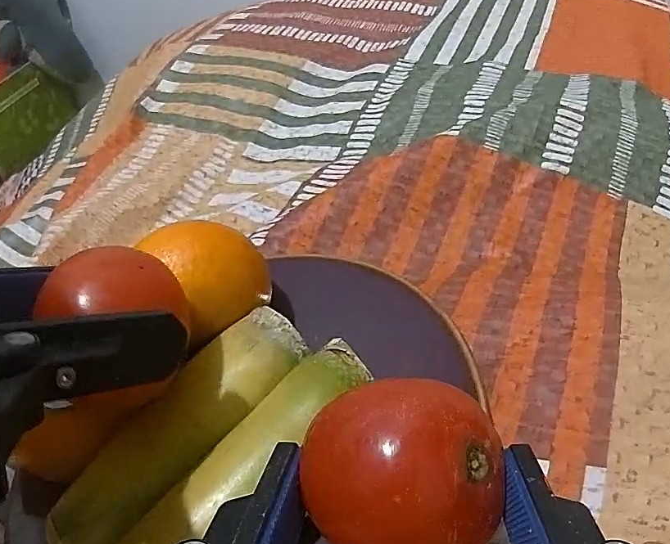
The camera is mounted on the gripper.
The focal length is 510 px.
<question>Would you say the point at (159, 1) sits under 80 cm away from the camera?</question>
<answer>No</answer>
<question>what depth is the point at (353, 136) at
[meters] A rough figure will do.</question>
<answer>0.33 m</answer>
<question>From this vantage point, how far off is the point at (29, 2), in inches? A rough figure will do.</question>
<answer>45 in</answer>
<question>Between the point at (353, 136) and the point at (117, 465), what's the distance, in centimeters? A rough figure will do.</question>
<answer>25 cm</answer>
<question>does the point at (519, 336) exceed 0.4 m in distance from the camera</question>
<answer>No</answer>
